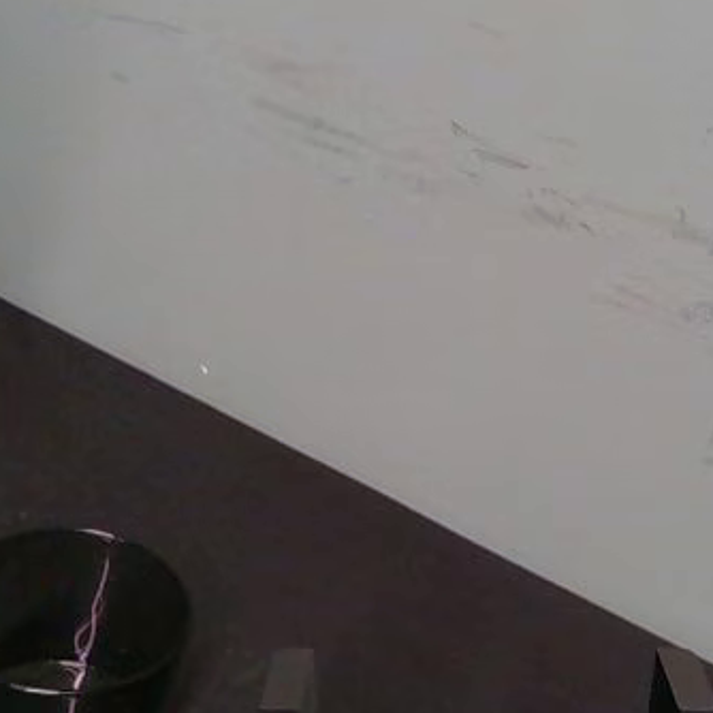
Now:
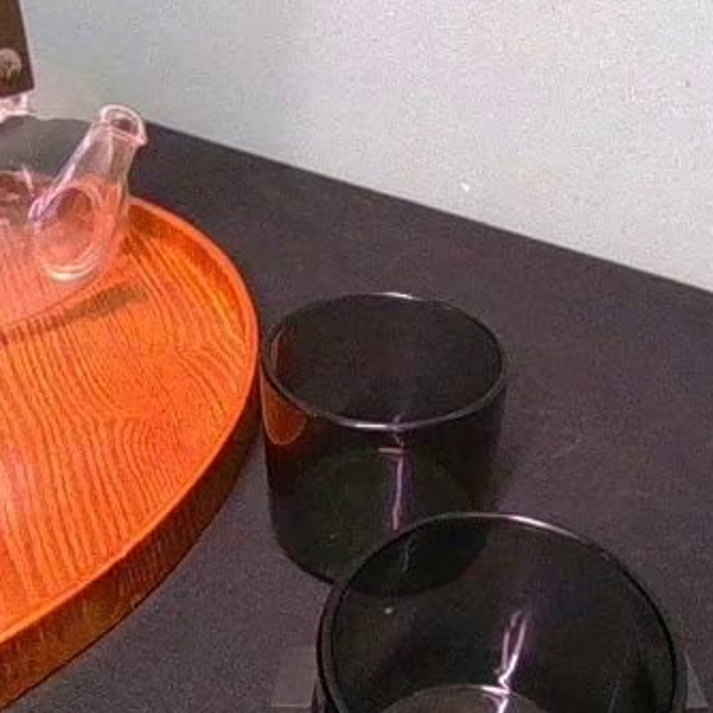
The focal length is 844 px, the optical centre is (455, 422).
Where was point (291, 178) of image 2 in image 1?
[28, 328]
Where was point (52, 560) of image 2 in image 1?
out of view
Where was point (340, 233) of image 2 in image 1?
[68, 402]
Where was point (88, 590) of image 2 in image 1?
out of view
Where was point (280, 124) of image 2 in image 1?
[26, 271]
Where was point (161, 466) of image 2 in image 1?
out of view
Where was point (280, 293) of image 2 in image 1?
out of view
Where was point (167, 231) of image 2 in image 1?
out of view
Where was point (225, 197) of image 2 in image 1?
out of view
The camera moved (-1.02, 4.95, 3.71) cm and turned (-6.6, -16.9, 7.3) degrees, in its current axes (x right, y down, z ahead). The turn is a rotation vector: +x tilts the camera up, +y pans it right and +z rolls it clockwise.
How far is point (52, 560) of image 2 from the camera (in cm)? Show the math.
Match in image 1: out of view, so can't triangulate
Depth by eye ≈ 22.8 cm
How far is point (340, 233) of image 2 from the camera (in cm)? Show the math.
Match in image 1: (68, 402)
Lens distortion: small
Corrected for the turn = (68, 402) rotated by (6.6, 16.9, -7.3) degrees = (333, 340)
Disparity in y = 340 - 233 = 107 px
Pixels from centre = 340 - 422 = -82 px
Depth = (focal length · move down - pixels from centre · move ahead) / disparity = (844 · 4.95 - (-82) · 3.71) / 107 = (4177.8 - (-304.22)) / 107 = 4482.02 / 107 = 41.9 cm
